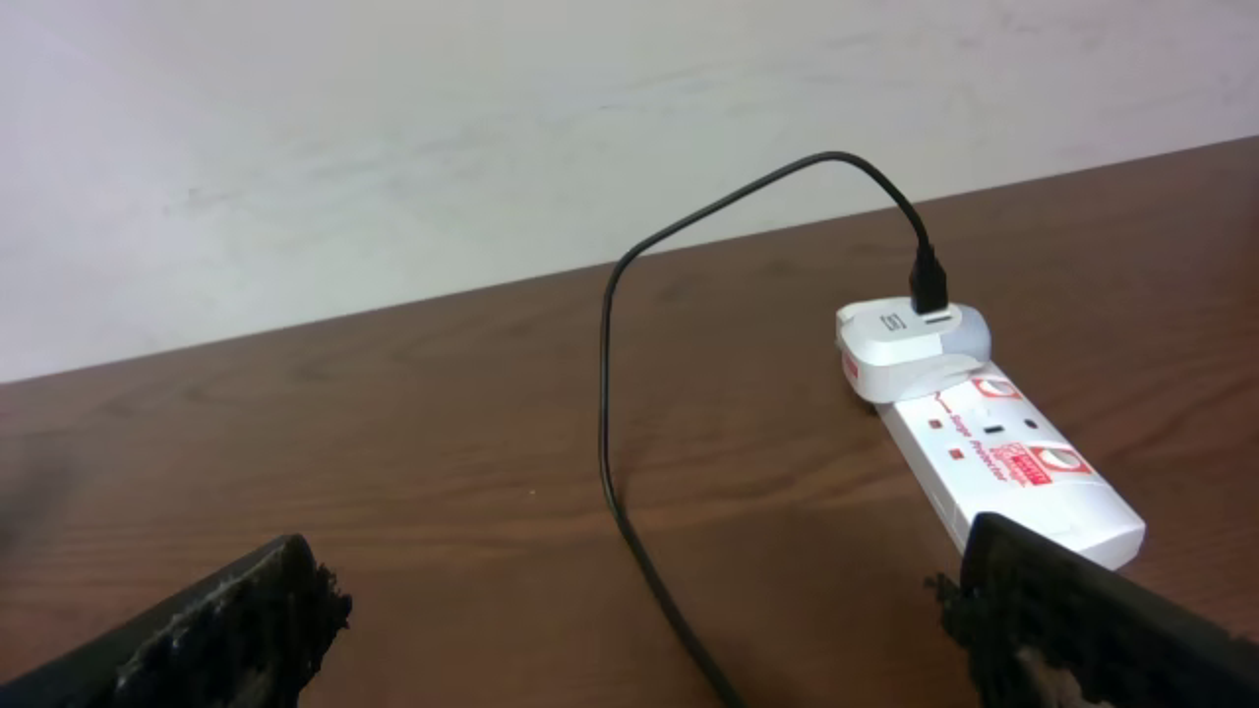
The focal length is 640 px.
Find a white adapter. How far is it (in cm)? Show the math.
Location: (911, 353)
Edges: (842, 359), (986, 330)
Size in the image = √((986 - 842)² + (359 - 330)²) = 147 px
True size ≈ 7.1 cm
Depth = focal length · true size / size in the image = 640 · 7.1 / 147 = 30.9 cm
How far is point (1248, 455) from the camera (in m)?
0.28
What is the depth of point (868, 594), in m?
0.26
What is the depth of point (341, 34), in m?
0.52
